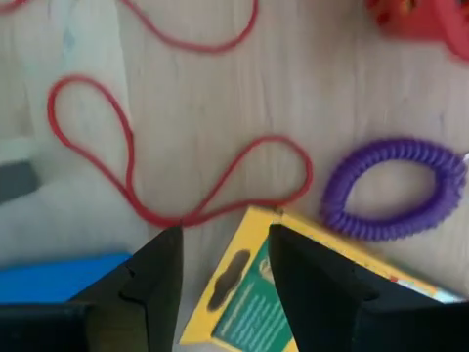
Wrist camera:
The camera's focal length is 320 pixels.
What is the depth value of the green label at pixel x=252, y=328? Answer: approx. 0.157 m
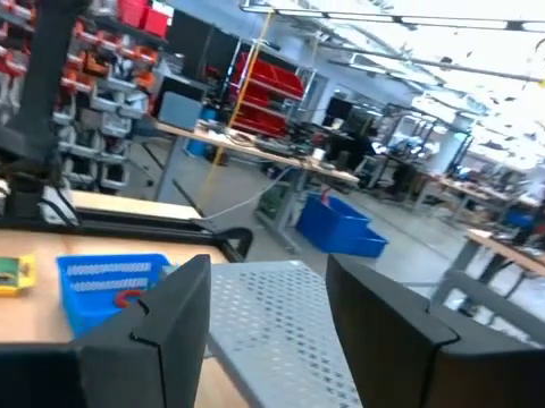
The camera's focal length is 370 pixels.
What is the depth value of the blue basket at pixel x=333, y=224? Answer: approx. 3.183 m
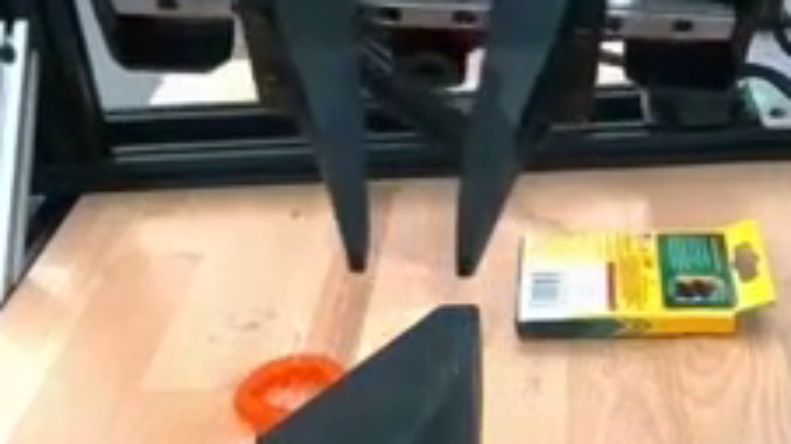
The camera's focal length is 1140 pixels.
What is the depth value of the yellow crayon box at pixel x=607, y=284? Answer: approx. 0.527 m
